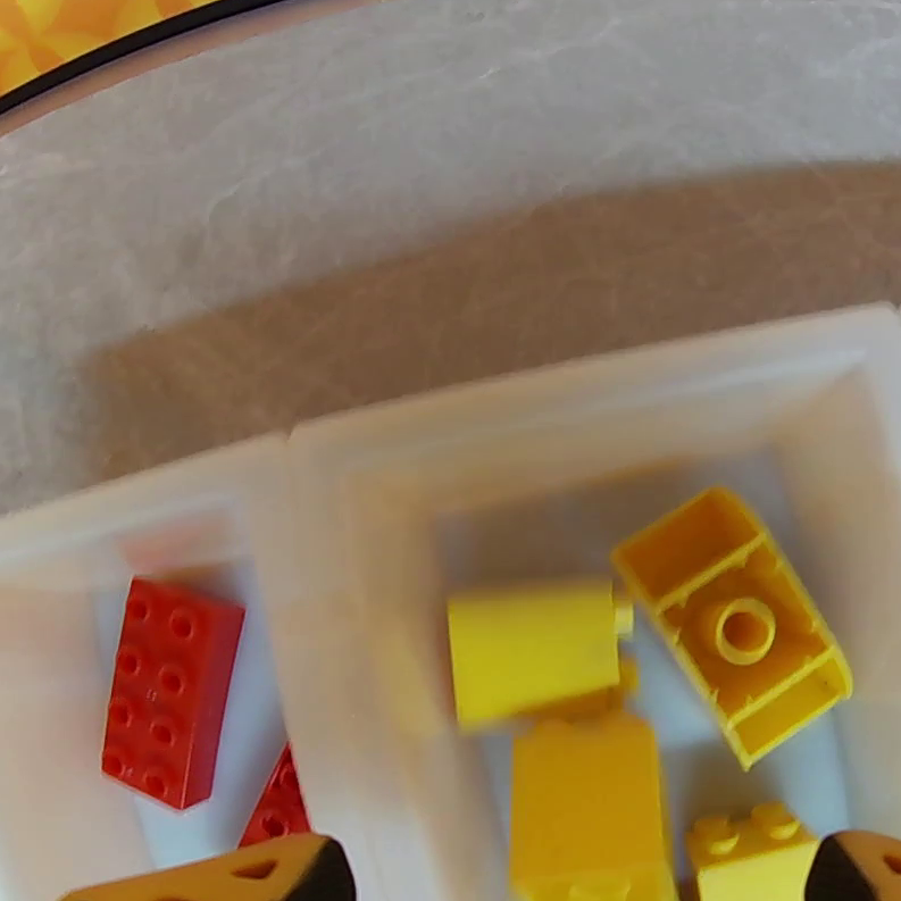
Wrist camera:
The yellow lego located at [707, 573] is the destination. Which way should the yellow brick located at [541, 645] be pushed: left or right? Answer: right
In the wrist camera image, does the red lego located at [177, 637] need to be moved right or left to be at the yellow lego located at [707, 573]? Answer: right
Is the yellow lego located at [707, 573] broader than 4.7 cm? Answer: No.
